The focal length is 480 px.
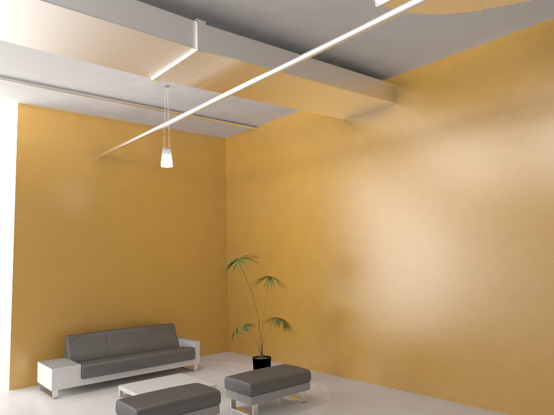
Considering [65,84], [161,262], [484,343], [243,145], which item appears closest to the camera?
[484,343]

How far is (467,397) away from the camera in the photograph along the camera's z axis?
5.97 m

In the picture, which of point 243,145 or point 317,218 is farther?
point 243,145

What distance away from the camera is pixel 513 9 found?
5206mm

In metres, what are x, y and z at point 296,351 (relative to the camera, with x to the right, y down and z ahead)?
(0.33, 2.51, 8.37)

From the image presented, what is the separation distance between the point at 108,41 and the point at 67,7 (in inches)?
24.5

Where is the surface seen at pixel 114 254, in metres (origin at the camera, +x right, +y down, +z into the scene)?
(-2.89, 0.83, 8.55)

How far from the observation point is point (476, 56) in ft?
20.0

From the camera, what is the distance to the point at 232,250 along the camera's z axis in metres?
9.96

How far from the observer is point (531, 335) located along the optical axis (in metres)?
5.45

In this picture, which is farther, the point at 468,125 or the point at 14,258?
the point at 14,258

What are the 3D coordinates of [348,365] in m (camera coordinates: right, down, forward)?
(1.11, 2.46, 7.46)

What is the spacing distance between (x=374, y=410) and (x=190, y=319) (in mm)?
4562

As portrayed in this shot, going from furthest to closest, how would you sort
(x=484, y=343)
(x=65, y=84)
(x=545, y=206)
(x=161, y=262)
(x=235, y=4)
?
(x=161, y=262) > (x=65, y=84) > (x=484, y=343) > (x=545, y=206) > (x=235, y=4)

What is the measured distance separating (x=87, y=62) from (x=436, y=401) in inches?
249

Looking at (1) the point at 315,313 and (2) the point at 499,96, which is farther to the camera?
(1) the point at 315,313

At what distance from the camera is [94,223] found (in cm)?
837

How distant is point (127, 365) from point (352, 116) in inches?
206

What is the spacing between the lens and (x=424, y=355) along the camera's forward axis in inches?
254

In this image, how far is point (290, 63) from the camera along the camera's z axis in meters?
4.69

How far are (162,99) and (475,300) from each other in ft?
18.1

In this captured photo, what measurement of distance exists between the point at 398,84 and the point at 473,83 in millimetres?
1161

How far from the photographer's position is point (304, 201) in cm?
838
